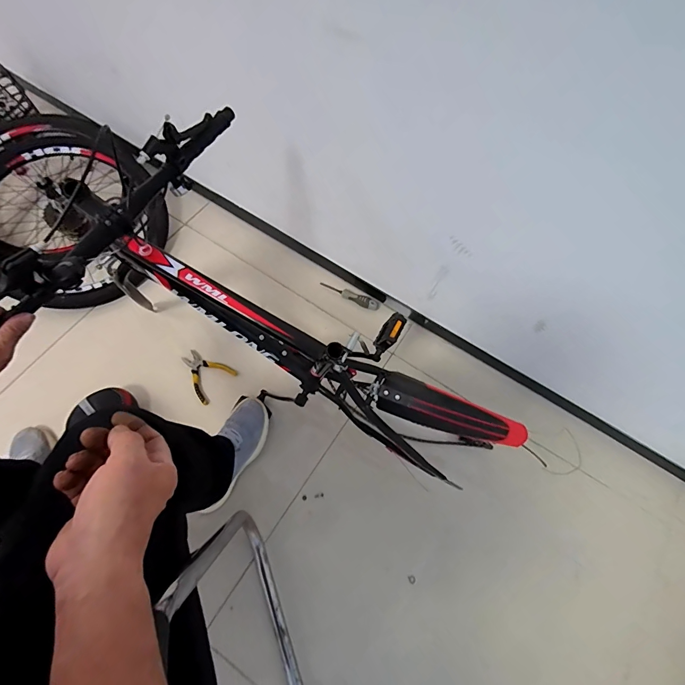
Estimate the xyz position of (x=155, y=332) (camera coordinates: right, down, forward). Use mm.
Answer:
(-572, -32, 1156)

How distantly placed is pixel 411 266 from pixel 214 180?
2.181 ft

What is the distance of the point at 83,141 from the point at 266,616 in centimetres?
147.1

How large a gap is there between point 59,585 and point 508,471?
1019mm

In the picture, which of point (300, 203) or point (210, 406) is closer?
point (210, 406)

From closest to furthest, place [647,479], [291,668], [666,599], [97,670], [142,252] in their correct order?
[97,670]
[142,252]
[291,668]
[666,599]
[647,479]

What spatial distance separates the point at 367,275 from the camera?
3.900 feet

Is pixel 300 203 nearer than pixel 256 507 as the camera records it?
No

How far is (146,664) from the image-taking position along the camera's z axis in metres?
0.244

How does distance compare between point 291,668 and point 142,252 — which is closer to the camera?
point 142,252

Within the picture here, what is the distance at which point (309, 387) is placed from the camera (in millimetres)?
915

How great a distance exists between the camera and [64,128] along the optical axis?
1.273 meters

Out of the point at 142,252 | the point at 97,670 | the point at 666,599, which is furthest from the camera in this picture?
the point at 666,599

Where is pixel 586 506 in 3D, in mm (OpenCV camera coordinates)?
(636, 428, 985)

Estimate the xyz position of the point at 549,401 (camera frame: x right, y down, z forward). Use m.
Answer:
(0.558, 0.158, 1.017)

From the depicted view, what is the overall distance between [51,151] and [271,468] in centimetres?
117.0

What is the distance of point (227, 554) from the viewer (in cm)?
87.6

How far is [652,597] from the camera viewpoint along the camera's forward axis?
0.905m

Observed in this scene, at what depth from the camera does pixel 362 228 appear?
44.64 inches

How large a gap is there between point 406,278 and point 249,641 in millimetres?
989

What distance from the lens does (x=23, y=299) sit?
0.517 metres

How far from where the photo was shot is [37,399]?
3.539 ft

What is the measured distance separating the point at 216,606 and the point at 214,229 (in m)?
1.060
